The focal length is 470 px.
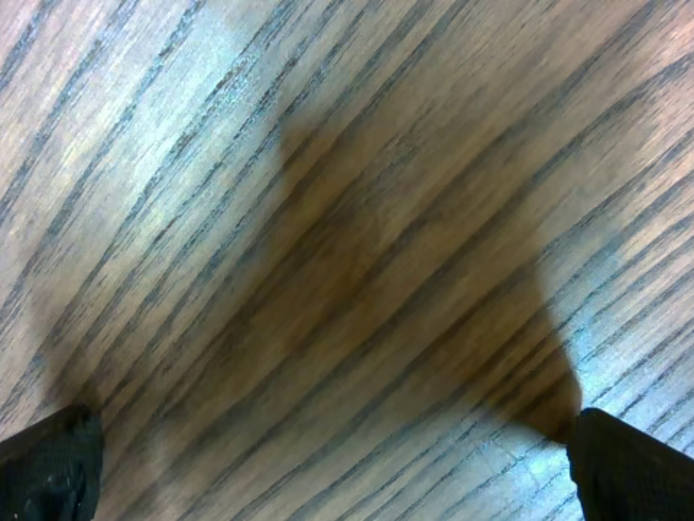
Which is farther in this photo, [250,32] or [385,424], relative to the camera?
[385,424]

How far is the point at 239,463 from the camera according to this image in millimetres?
99

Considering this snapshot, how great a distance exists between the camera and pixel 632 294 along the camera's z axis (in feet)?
0.293

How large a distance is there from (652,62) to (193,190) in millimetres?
82

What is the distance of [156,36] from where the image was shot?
0.077m

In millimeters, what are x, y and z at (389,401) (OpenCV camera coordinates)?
(9, 28, 95)

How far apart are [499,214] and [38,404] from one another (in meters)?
0.098

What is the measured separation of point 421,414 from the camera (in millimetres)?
96

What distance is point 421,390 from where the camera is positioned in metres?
0.094

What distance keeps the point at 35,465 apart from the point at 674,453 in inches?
3.94

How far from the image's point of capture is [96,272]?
3.43 inches

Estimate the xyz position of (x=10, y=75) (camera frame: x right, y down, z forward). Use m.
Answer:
(-0.057, -0.031, 0.078)

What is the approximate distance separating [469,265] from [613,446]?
3.9cm

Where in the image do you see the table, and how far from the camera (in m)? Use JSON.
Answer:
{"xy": [135, 117], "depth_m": 0.080}

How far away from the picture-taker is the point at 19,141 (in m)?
0.081

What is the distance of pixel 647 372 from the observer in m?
0.094
